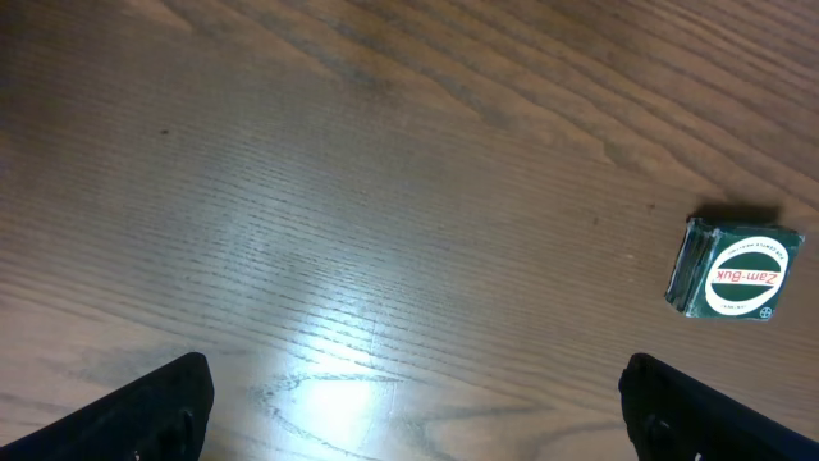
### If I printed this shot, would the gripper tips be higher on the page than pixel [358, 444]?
Yes.

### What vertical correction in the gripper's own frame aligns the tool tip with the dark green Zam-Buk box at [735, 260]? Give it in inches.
2 down

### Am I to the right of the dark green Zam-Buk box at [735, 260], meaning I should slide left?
No.

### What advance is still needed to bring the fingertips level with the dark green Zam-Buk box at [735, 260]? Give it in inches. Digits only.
6

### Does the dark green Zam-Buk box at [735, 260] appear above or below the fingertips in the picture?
Above.

